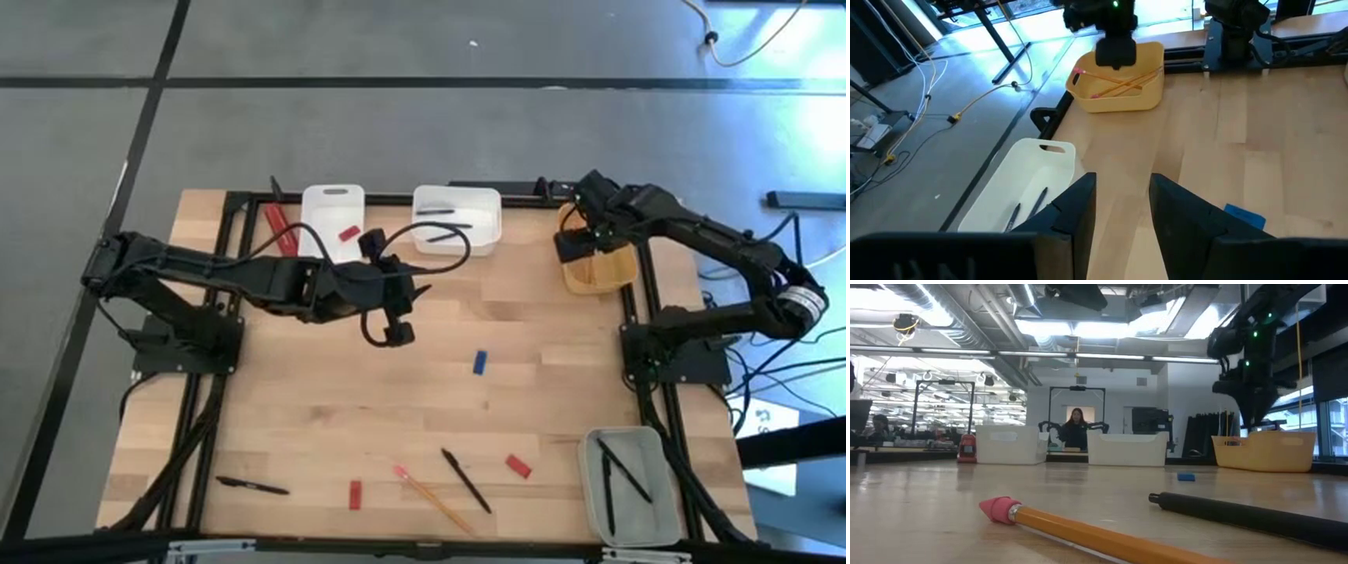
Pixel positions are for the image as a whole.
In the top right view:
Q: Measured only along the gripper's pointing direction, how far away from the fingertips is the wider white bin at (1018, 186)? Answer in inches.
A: 12.9 in
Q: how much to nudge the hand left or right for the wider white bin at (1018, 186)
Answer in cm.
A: Left: 17.0 cm
